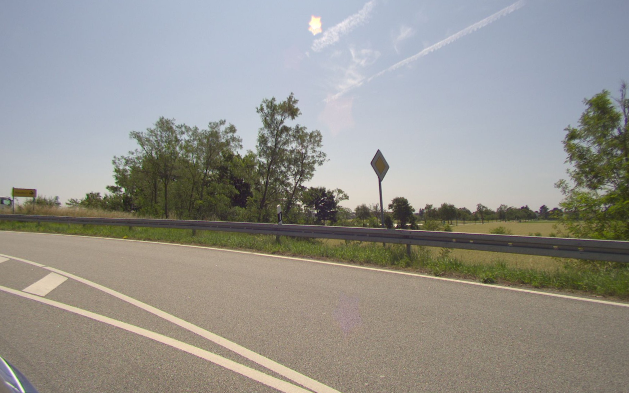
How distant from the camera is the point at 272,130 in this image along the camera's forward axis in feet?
63.2

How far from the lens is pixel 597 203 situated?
11.5 m

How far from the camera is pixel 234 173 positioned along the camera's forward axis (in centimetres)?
1952

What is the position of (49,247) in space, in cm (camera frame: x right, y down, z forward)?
(-899, 167, 1183)

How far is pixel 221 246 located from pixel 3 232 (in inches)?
600

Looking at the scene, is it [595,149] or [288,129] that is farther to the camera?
[288,129]

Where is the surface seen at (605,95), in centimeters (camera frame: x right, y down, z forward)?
(896, -305, 1152)

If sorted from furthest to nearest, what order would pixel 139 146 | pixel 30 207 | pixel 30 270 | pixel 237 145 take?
pixel 30 207 > pixel 139 146 > pixel 237 145 > pixel 30 270

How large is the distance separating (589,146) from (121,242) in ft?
55.8

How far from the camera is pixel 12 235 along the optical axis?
16.2m

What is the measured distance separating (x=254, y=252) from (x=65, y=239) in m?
9.39

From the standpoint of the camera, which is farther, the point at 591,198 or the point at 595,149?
the point at 595,149

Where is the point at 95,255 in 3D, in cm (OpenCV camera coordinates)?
(-619, 161, 992)

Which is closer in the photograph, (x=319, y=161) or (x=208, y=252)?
(x=208, y=252)

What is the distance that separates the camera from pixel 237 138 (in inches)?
847

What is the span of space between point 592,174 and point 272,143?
1416 cm

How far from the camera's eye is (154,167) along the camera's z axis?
2395cm

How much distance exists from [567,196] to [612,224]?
1839 mm

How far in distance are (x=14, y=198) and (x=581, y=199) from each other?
28396 millimetres

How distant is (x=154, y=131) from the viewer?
2607cm

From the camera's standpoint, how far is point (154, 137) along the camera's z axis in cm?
2344

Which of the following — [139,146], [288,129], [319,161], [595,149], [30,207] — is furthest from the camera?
[30,207]

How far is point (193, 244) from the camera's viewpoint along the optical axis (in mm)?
11729
